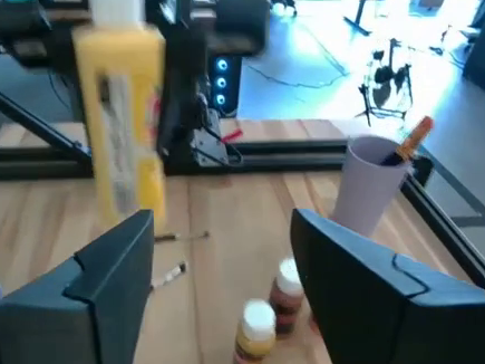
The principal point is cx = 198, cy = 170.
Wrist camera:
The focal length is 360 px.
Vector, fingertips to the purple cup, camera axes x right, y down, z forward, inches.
(8.1, 0.2, 13.3)
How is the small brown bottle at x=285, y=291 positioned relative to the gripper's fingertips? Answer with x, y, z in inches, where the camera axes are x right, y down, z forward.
(2.9, 4.0, 9.2)
